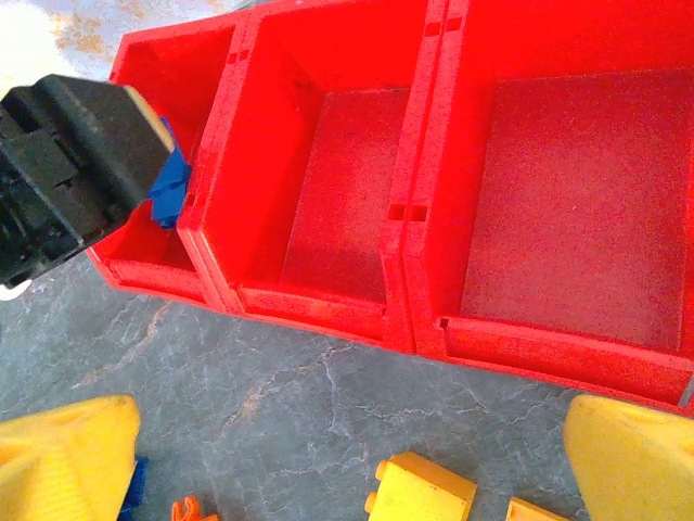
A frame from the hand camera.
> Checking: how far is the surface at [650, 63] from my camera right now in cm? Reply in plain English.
The range from the camera to the surface at [650, 63] is 21.1 centimeters.
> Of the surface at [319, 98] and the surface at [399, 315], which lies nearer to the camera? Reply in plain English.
Of the surface at [319, 98] and the surface at [399, 315], the shallower in depth is the surface at [399, 315].
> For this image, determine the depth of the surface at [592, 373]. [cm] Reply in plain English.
From where the picture was taken, the surface at [592, 373] is about 16.6 centimeters away.
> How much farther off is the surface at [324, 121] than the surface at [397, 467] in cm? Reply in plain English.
Depth-wise, the surface at [324, 121] exceeds the surface at [397, 467] by 10.7 centimeters.
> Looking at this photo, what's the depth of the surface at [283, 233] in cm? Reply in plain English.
The surface at [283, 233] sits 28.4 centimeters from the camera.
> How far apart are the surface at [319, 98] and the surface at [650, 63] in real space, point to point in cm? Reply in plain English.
From the surface at [319, 98] to the surface at [650, 63] it is 19.7 centimeters.
